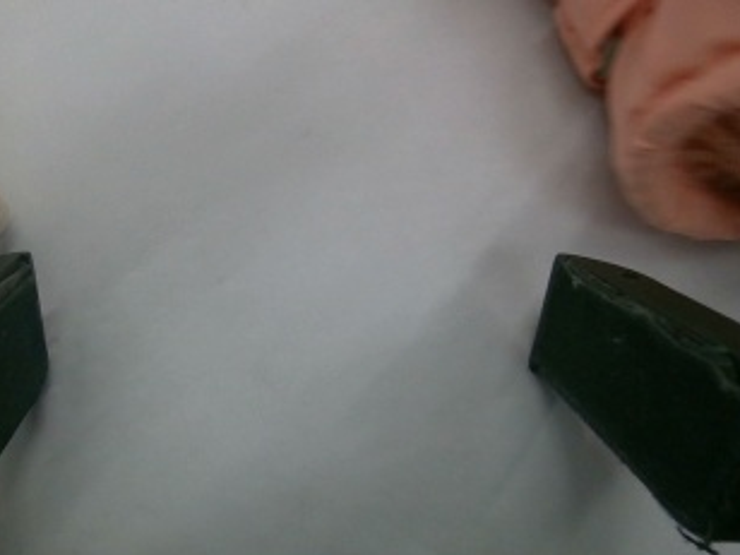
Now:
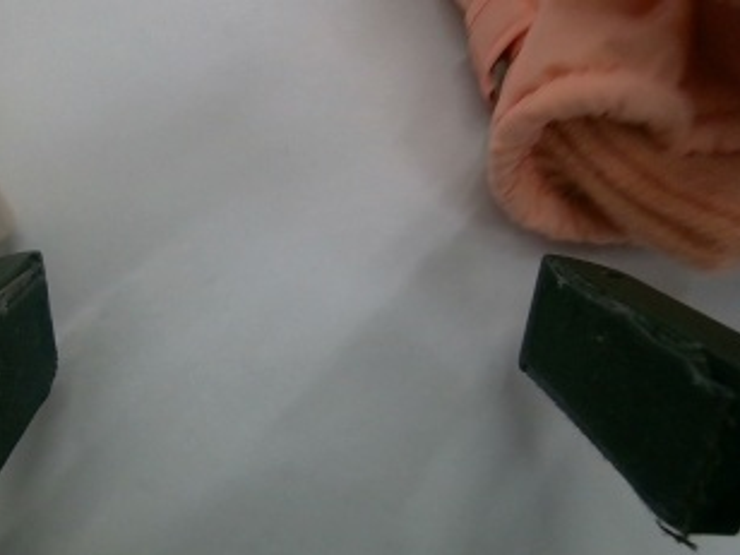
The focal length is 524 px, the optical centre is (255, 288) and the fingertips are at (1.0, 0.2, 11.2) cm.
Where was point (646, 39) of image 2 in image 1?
out of view
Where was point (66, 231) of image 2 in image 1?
[66, 226]
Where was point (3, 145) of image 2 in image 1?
[0, 135]
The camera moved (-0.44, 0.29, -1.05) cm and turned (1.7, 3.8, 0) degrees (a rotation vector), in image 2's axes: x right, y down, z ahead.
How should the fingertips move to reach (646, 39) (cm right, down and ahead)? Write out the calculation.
In image 1: out of view, so can't triangulate
Estimated depth ≈ 9.8 cm
Right of the camera = (x − centre x) × depth ÷ focal length = (646 − 255) × 9.8 ÷ 524 = 7.3 cm
Down from the camera = (y − centre y) × depth ÷ focal length = (39 − 288) × 9.8 ÷ 524 = -4.7 cm
From the fingertips = (right, down, depth) − fingertips = (7.3, -4.7, 9.8) − (1.0, 0.2, 11.2) = (6.3, -4.9, -1.4) cm
Between the fingers? no
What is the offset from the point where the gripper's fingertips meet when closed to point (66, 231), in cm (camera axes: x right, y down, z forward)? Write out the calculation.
In image 1: (66, 226)
Lens distortion: small
Without the rotation = (66, 226) rotated by (-1.7, -3.8, 0) degrees = (26, 240)
Disparity in x = 26 − 66 = -40 px
Pixels from centre = 26 − 255 = -229 px
Depth = (focal length × move right − pixels from centre × move ahead) ÷ disparity = (524 × (-0.44) − (-229) × (-1.05)) ÷ (-40) = (-230.56 − 240.45) ÷ (-40) = -471.01 ÷ (-40) = 11.8 cm
Right of the camera = (x − centre x) × depth ÷ focal length = (66 − 255) × 11.8 ÷ 524 = -4.3 cm
Down from the camera = (y − centre y) × depth ÷ focal length = (231 − 288) × 11.8 ÷ 524 = -1.3 cm
From the fingertips = (right, down, depth) − fingertips = (-4.3, -1.3, 11.8) − (1.0, 0.2, 11.2) = (-5.3, -1.5, 0.6) cm
Between the fingers? no
